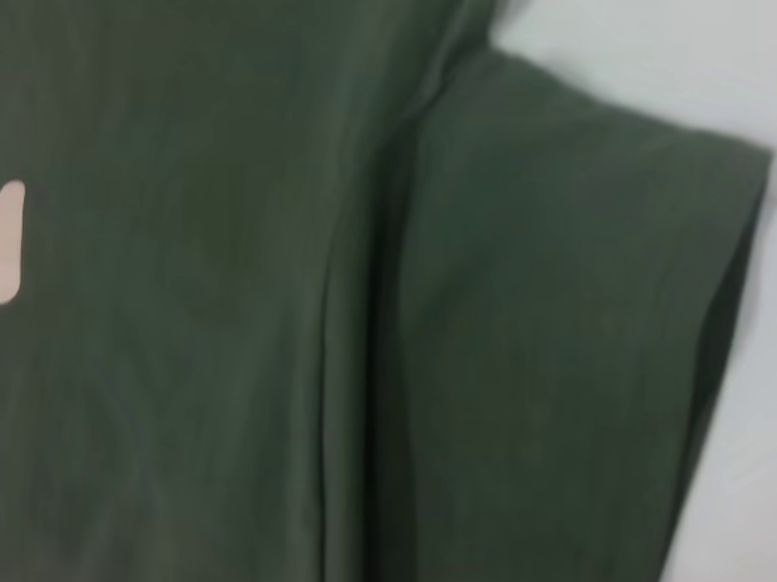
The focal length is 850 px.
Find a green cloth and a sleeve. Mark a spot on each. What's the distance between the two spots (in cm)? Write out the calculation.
Green cloth: pixel (325, 322), depth: about 26.8 cm
Sleeve: pixel (559, 286), depth: about 24.8 cm
Offset across the image: about 7.0 cm
Depth offset = 26.8 - 24.8 = 2.0 cm
Distance = sqrt(offset across the image^2 + depth offset^2) = sqrt(7.0^2 + 2.0^2) = 7.3 cm
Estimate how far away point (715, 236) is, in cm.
23.5
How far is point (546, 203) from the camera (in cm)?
25.5
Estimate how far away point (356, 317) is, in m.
0.264
